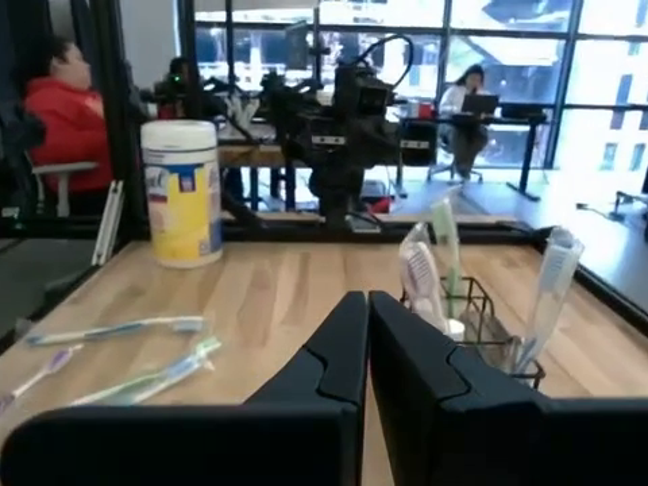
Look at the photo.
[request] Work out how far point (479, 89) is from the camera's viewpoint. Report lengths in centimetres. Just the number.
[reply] 440.7
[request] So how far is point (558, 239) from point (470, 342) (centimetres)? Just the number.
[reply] 12.3
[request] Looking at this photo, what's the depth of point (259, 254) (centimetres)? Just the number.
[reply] 73.7
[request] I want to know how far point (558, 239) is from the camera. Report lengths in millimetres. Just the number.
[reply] 250
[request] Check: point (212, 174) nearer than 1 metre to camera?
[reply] Yes.
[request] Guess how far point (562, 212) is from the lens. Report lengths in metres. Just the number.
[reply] 3.656
